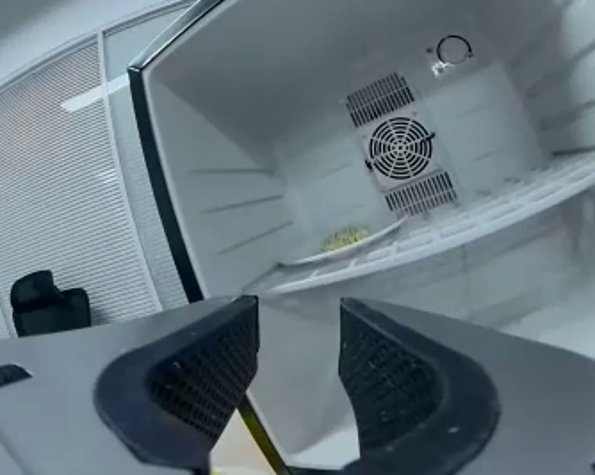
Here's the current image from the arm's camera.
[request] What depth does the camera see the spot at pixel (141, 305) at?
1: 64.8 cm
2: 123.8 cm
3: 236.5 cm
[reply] 2
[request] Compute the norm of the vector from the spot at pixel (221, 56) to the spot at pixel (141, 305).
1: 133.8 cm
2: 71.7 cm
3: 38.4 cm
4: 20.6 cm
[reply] 1
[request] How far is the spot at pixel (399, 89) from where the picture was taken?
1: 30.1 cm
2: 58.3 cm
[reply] 1
